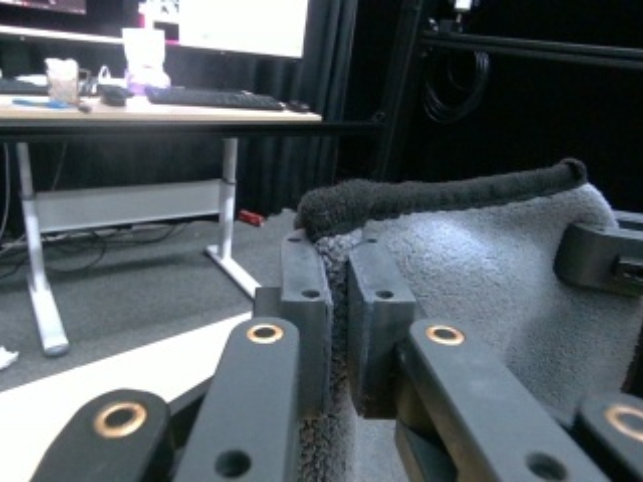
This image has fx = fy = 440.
Input: From the camera, how far is the spot at x=471, y=75? [cm]
Output: about 133 centimetres
Input: Distance of the spot at x=147, y=362 from the lens? [cm]
Output: about 47 centimetres
Input: For this photo, is the spot at x=569, y=372 or the spot at x=477, y=440 closer to the camera?
Output: the spot at x=477, y=440
Input: How far is it from the spot at x=147, y=362 over to the spot at x=471, y=75? [cm]
Output: about 124 centimetres
